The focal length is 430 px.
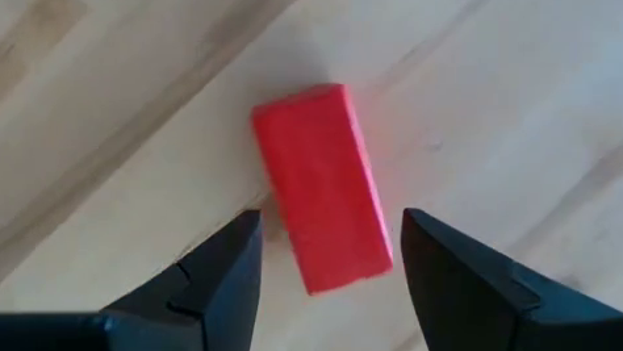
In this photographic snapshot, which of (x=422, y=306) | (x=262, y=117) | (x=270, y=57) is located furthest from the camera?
(x=270, y=57)

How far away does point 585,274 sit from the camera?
0.177 m

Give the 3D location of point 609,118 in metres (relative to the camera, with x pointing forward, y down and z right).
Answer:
(0.161, -0.021, 0.111)

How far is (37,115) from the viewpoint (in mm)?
141

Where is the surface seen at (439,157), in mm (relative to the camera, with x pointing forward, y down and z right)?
(159, -7, 47)

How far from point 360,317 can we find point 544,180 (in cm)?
8.8

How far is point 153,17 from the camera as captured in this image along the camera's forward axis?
136mm

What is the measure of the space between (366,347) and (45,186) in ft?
0.447

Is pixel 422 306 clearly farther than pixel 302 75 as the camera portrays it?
No

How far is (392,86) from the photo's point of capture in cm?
15.0

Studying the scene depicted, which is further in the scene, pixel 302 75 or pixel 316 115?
pixel 302 75

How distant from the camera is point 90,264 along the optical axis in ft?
0.512

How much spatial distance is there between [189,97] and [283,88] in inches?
1.27

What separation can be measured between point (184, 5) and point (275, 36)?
0.031 meters

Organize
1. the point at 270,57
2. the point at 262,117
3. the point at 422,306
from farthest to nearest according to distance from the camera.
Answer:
the point at 270,57 > the point at 262,117 > the point at 422,306

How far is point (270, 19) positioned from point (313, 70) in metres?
0.022

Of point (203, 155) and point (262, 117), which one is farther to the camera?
point (203, 155)

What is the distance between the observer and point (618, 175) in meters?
0.168

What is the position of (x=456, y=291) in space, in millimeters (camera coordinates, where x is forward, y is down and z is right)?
(79, 21, 26)

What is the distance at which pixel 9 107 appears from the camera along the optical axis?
0.139 m

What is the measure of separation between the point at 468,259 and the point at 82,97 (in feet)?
0.426

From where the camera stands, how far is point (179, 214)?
0.507 feet

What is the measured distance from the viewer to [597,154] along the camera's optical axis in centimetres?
16.5
